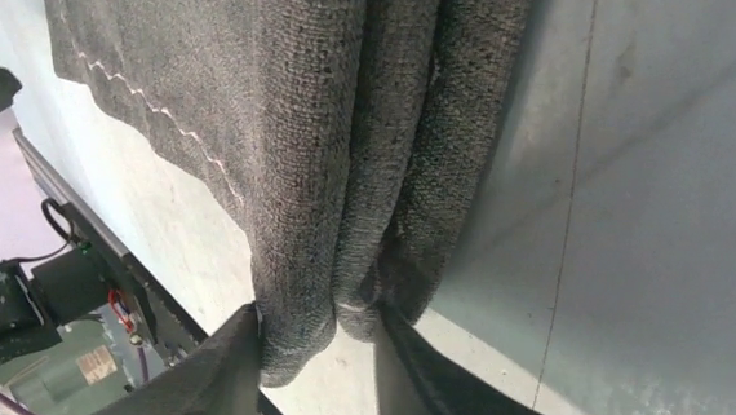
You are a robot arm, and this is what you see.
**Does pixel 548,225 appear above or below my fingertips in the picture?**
above

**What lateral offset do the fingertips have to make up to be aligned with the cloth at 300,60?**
left by 0.2 centimetres

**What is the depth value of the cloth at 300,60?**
9.1 centimetres

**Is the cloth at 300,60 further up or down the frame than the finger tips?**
up

